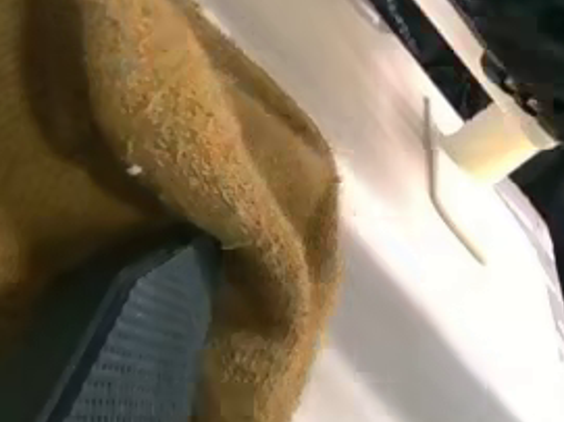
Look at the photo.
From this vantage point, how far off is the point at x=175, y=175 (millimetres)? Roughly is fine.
89
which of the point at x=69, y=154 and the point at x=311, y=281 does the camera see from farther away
point at x=311, y=281
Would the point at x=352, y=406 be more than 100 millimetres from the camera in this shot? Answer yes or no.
yes
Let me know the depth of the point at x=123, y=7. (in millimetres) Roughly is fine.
86
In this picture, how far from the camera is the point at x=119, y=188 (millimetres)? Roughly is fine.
93
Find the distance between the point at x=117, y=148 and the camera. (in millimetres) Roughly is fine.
89
